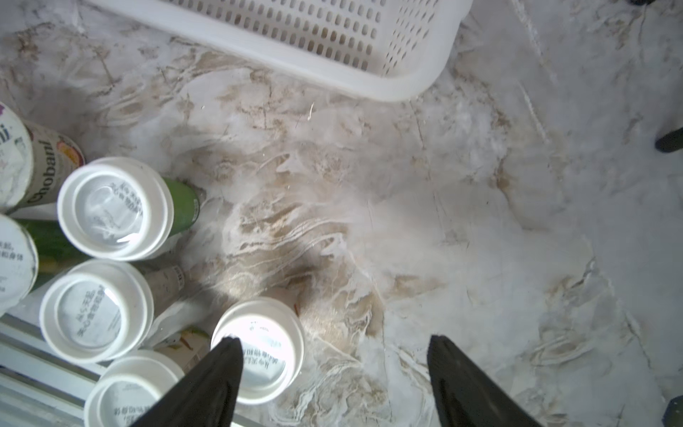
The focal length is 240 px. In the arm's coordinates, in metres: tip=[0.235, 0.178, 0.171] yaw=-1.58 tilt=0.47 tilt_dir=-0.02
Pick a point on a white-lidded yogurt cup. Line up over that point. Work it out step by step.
White-lidded yogurt cup: at (261, 321)
Going straight down, the gripper lands at: (337, 265)
Error right in the image ~ -0.056 m
Error up in the image ~ -0.024 m
Image right, in the arm's axes = (cos(yaw), sin(yaw)) = (cos(-1.58), sin(-1.58)) = (-0.009, -1.000)
Image up, in the arm's axes = (-sin(yaw), cos(yaw)) = (1.000, -0.009)
Move = error right * image right + error up * image up = -0.056 * (-0.009, -1.000) + (-0.024) * (1.000, -0.009) = (-0.023, 0.056) m
New position = tip + move = (0.235, 0.178) + (-0.023, 0.056) = (0.212, 0.234) m
Distance to move = sqrt((-0.023)**2 + 0.056**2) = 0.061 m
Already lined up (within 0.02 m)? 0.061 >= 0.02, so no
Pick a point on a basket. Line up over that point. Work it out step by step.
Basket: at (366, 48)
Going straight down, the gripper lands at: (337, 265)
Error right in the image ~ 0.029 m
Error up in the image ~ 0.207 m
Image right, in the arm's axes = (cos(yaw), sin(yaw)) = (cos(-1.58), sin(-1.58)) = (-0.009, -1.000)
Image up, in the arm's axes = (-sin(yaw), cos(yaw)) = (1.000, -0.009)
Move = error right * image right + error up * image up = 0.029 * (-0.009, -1.000) + 0.207 * (1.000, -0.009) = (0.207, -0.031) m
New position = tip + move = (0.235, 0.178) + (0.207, -0.031) = (0.442, 0.147) m
Distance to move = sqrt(0.207**2 + (-0.031)**2) = 0.209 m
Already lined up (within 0.02 m)? 0.209 >= 0.02, so no
